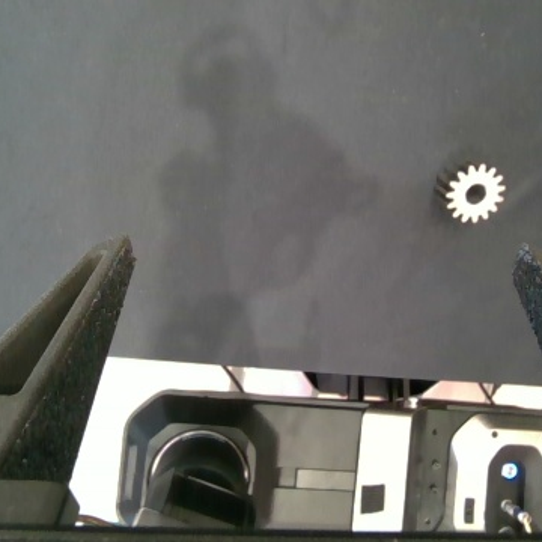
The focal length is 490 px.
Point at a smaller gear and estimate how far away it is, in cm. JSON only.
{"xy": [471, 196], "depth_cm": 35.5}
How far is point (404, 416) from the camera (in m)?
0.505
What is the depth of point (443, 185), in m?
0.361
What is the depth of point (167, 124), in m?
0.334
